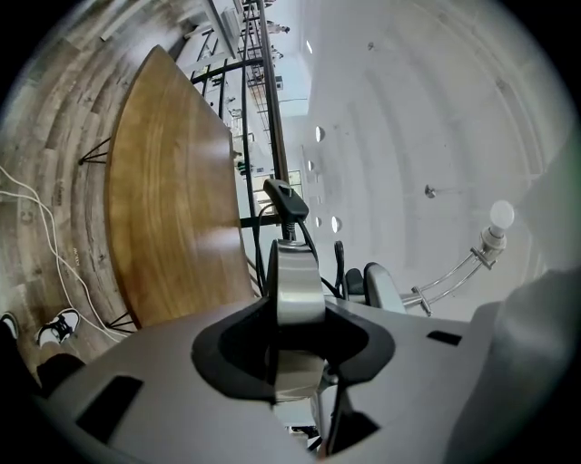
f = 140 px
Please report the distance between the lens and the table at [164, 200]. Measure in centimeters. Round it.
24
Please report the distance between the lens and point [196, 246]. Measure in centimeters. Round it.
35
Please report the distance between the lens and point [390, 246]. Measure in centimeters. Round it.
329
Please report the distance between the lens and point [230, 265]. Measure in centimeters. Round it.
54
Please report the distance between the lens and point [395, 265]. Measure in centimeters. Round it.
317
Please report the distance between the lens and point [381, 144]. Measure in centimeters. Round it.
292
